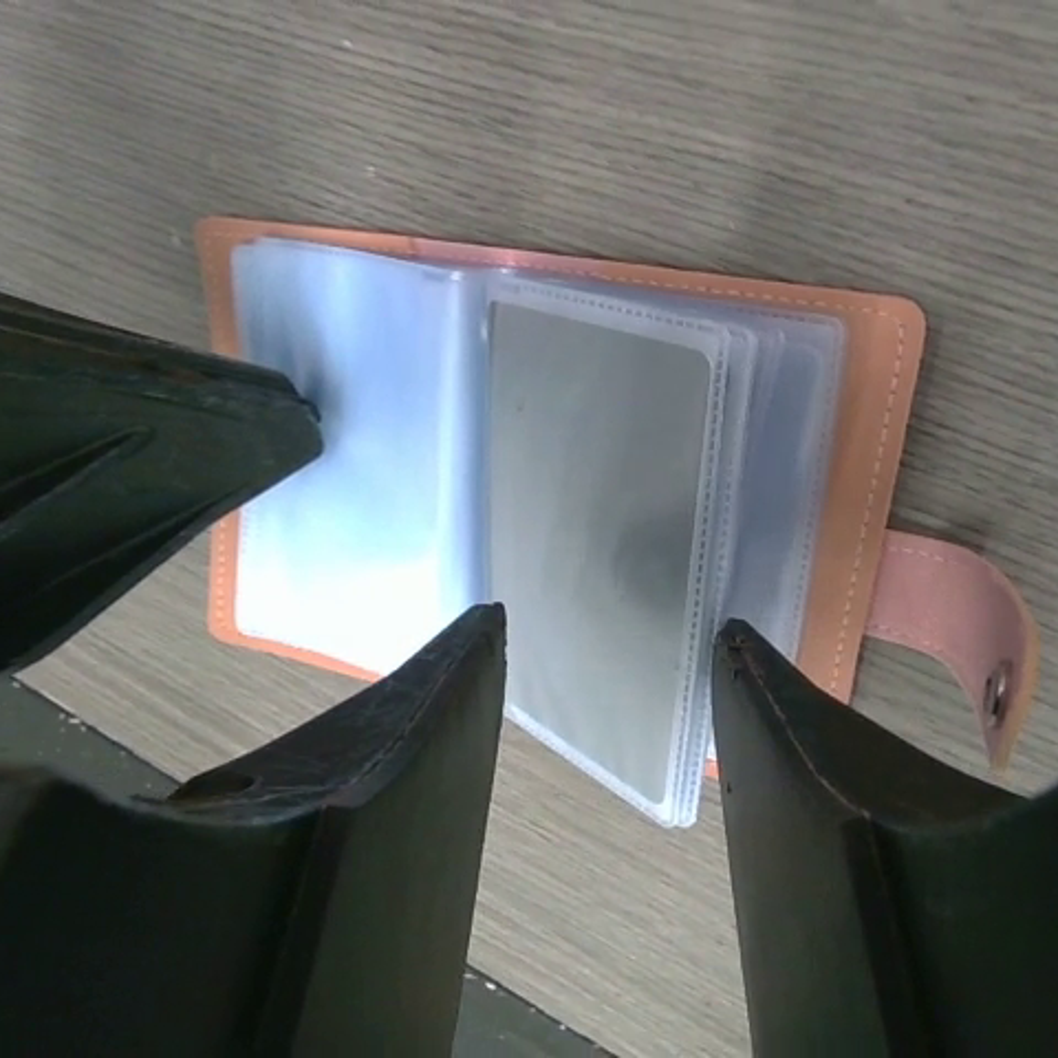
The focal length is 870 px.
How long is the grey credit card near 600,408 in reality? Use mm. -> about 86 mm
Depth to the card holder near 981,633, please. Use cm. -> about 15.0 cm
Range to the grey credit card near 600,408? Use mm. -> about 156 mm
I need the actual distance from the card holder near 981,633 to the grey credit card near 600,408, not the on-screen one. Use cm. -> about 7.8 cm
